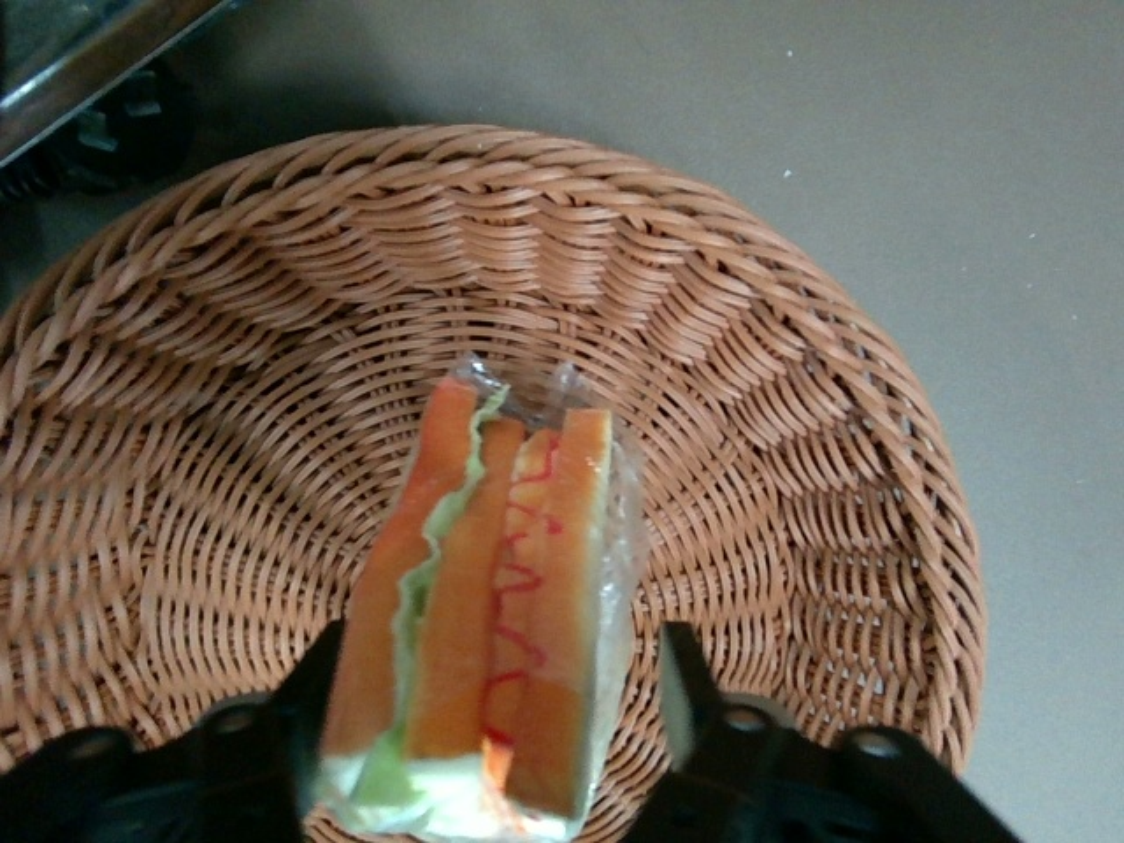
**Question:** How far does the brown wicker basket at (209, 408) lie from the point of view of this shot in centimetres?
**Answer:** roughly 21.1 cm

